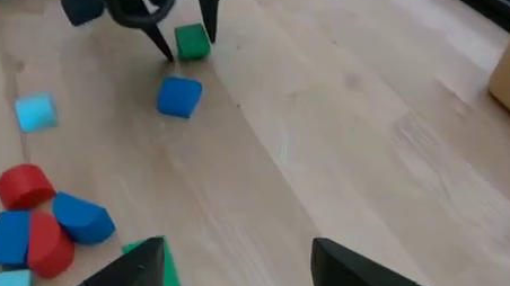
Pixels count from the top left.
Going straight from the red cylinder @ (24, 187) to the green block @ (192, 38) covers 0.210 m.
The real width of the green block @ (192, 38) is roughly 0.030 m.
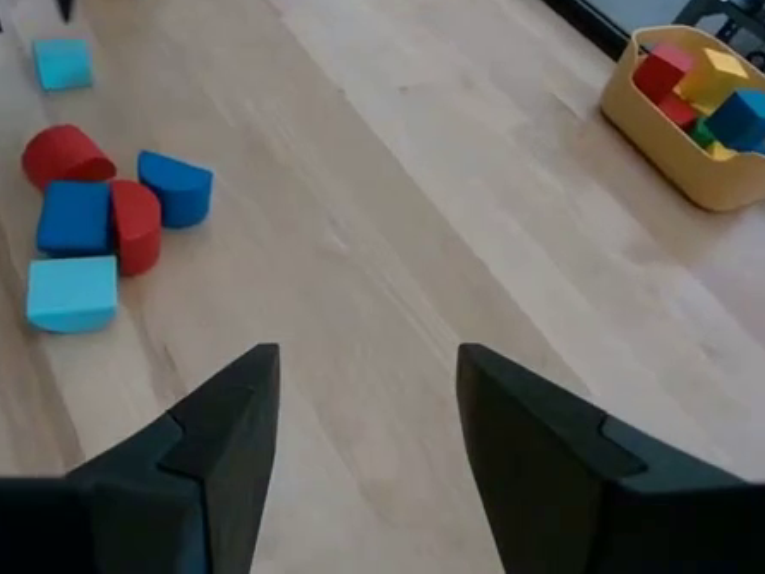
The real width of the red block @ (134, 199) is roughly 0.020 m.
